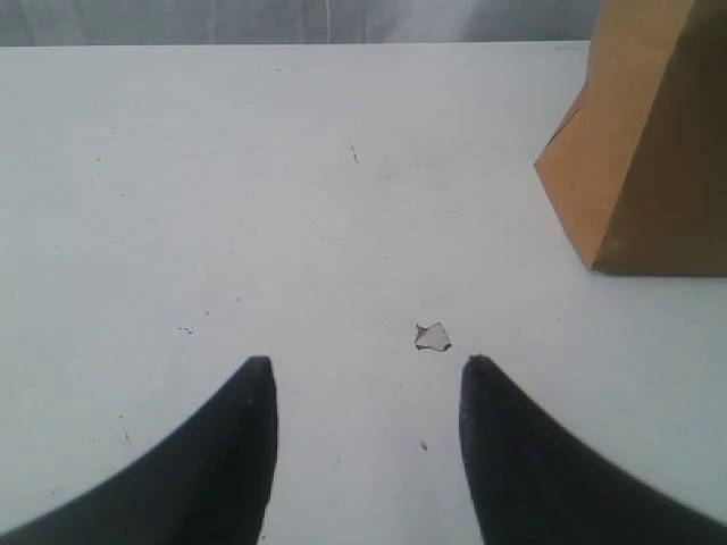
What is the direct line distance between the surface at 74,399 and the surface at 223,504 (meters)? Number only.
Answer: 0.250
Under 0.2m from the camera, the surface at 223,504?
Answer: yes
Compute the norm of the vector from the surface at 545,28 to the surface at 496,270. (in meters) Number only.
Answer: 0.492
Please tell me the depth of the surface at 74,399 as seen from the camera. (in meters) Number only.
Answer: 0.296
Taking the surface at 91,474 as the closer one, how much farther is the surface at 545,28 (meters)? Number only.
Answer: 0.496
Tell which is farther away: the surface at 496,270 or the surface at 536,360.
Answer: surface at 496,270
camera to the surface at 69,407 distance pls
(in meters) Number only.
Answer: 0.292
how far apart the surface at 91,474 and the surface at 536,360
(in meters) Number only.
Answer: 0.239
